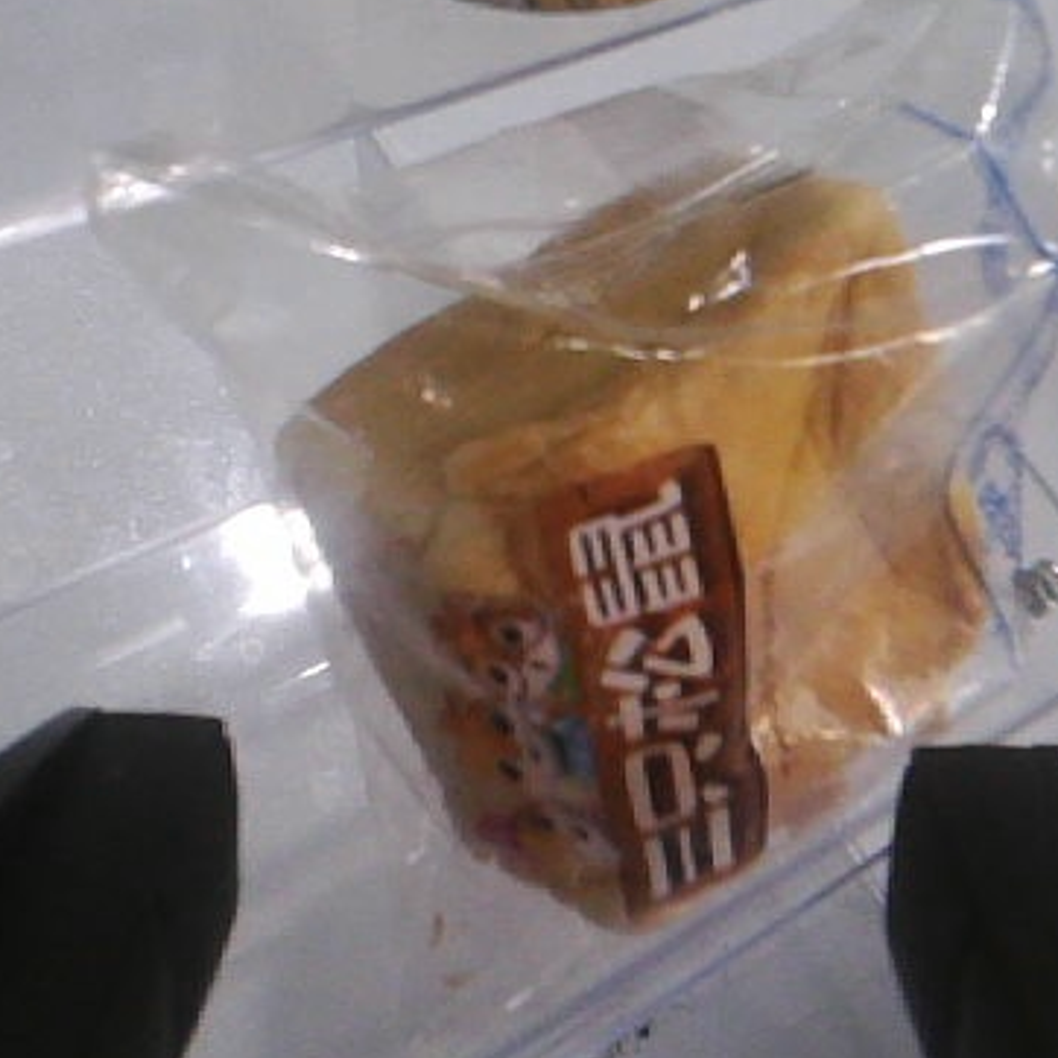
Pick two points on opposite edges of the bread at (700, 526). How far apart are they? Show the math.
Real span ~ 7.1 cm
Endpoints: (388, 681), (935, 411)
Apparent span = sqrt((935 - 388)**2 + (681 - 411)**2) = 610 px
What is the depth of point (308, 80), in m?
0.394
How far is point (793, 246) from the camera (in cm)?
15.3
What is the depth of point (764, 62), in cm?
42.7
